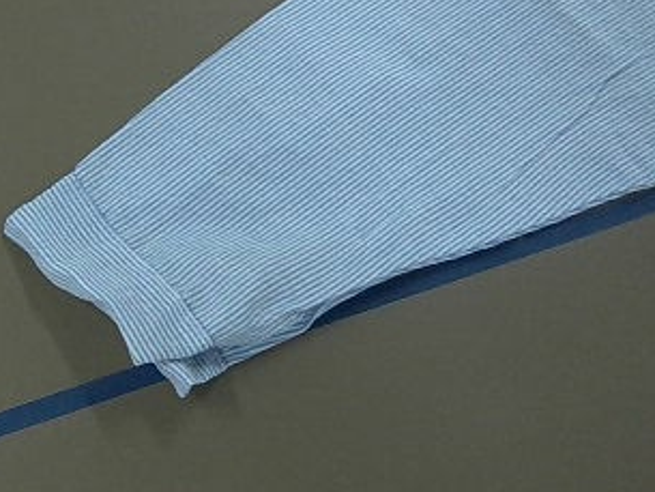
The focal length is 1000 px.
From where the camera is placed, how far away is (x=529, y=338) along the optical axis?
0.47 meters

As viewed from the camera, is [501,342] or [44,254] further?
[501,342]

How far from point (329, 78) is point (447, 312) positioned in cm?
12.3

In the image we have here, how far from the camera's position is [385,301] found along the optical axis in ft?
1.51

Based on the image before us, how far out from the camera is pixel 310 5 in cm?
49.1

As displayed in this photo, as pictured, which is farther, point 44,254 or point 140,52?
point 140,52

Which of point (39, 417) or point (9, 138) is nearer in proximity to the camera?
point (39, 417)

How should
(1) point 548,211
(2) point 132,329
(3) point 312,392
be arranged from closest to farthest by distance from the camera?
(2) point 132,329 < (3) point 312,392 < (1) point 548,211

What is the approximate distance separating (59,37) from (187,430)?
0.20 meters

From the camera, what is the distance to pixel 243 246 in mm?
451

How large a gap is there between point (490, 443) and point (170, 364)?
143 millimetres

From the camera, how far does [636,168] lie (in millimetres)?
492

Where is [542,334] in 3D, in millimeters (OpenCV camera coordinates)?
(95, 39, 467)

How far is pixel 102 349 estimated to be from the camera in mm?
437

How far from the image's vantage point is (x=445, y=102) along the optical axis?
0.49 m

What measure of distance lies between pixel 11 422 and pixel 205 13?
0.701 ft

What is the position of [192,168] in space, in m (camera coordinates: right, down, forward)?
(-0.063, -0.036, 0.460)

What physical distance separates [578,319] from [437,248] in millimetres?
70

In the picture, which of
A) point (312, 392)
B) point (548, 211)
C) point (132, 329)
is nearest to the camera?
point (132, 329)

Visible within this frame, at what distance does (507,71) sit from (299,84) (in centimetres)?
10.2

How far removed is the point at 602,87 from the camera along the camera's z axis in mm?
501

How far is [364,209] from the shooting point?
469 mm

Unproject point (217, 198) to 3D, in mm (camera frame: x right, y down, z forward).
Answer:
(-50, -22, 459)
